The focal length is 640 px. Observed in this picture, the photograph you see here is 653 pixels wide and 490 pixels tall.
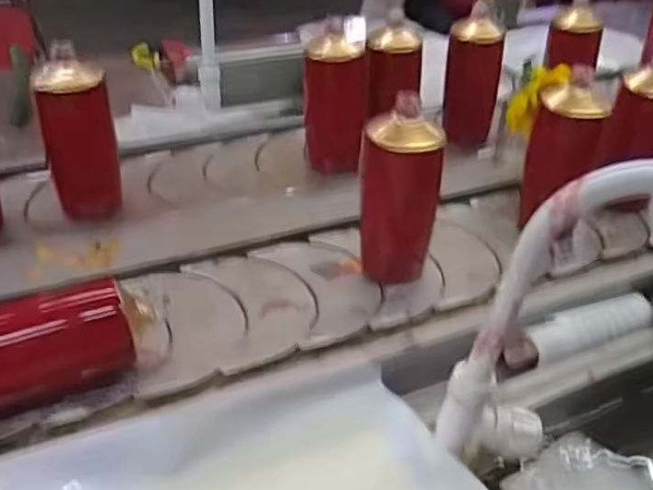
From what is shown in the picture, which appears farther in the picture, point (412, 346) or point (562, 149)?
point (562, 149)

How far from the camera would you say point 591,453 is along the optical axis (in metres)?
0.603

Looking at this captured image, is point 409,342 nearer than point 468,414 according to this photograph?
No

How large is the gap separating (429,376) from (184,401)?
223 mm

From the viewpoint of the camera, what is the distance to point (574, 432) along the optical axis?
0.625m

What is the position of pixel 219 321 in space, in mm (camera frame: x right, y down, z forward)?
(-109, 78, 659)

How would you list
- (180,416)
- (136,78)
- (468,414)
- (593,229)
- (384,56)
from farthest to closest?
(136,78) > (384,56) > (593,229) > (180,416) > (468,414)

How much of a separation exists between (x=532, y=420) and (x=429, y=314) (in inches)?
7.00

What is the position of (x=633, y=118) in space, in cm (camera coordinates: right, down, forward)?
(37.6, -15.5, 77.0)

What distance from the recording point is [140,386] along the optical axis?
585mm

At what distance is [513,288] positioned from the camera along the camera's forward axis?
44.6cm

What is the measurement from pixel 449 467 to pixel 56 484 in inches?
11.85

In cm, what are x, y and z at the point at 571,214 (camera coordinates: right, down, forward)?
(15.9, -2.0, 41.0)

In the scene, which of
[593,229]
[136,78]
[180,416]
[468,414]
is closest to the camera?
[468,414]

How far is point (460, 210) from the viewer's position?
2.704 feet

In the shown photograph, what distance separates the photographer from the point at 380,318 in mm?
653

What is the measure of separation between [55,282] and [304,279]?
0.261 m

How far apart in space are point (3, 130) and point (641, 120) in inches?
37.14

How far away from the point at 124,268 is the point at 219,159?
0.924 feet

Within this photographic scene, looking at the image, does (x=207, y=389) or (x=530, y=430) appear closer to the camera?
(x=530, y=430)

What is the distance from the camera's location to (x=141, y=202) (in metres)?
0.848

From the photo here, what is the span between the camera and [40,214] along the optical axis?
0.839 metres

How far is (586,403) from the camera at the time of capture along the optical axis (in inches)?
31.90
